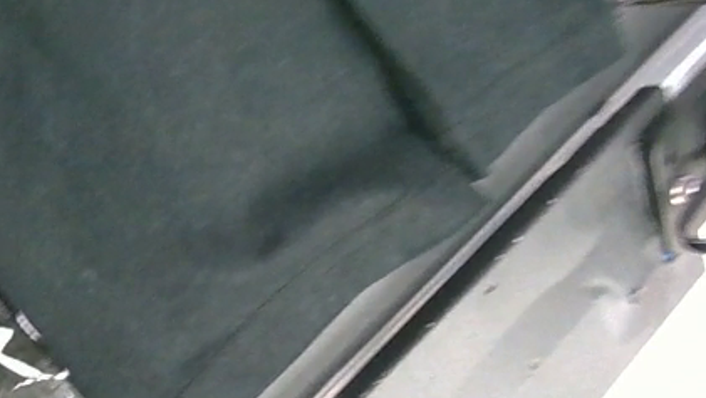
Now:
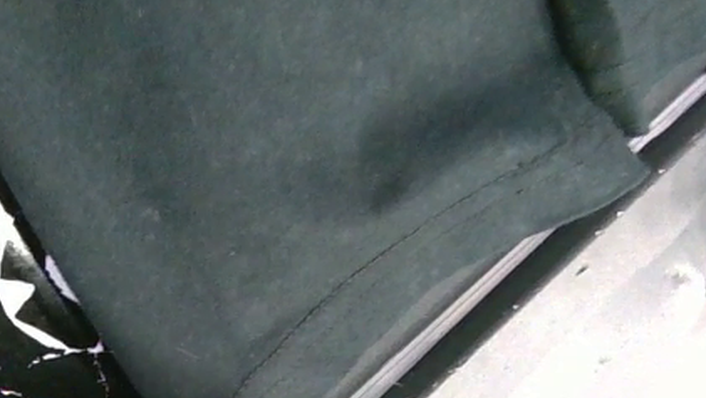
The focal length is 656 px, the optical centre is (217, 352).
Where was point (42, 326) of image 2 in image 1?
[22, 359]
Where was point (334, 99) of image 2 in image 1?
[221, 181]
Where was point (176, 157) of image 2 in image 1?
[103, 234]
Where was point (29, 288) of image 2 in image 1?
[9, 332]
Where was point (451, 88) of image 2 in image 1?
[317, 161]
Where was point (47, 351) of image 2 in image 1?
[25, 379]
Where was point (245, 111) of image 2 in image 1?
[152, 198]
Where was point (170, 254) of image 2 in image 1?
[107, 303]
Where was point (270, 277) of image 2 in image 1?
[191, 314]
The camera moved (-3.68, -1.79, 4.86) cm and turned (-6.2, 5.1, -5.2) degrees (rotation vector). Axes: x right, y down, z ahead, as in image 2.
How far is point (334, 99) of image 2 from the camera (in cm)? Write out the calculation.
Match in image 1: (221, 181)
Lens distortion: small
Without the rotation = (221, 181) rotated by (6.2, -5.1, 5.2) degrees = (181, 101)
Parallax in x = 181 - 334 = -153 px
Pixels from centre = 181 - 217 = -36 px
Depth = (focal length * move right - pixels from centre * move ahead) / parallax = (656 * (-3.68) - (-36) * 4.86) / (-153) = (-2414.08 - (-174.96)) / (-153) = -2239.12 / (-153) = 14.6 cm
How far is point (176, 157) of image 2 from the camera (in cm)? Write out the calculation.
Match in image 1: (103, 234)
Lens distortion: small
Without the rotation = (103, 234) rotated by (6.2, -5.1, 5.2) degrees = (53, 143)
Parallax in x = 53 - 176 = -123 px
Pixels from centre = 53 - 217 = -164 px
Depth = (focal length * move right - pixels from centre * move ahead) / parallax = (656 * (-3.68) - (-164) * 4.86) / (-123) = (-2414.08 - (-797.04)) / (-123) = -1617.04 / (-123) = 13.1 cm
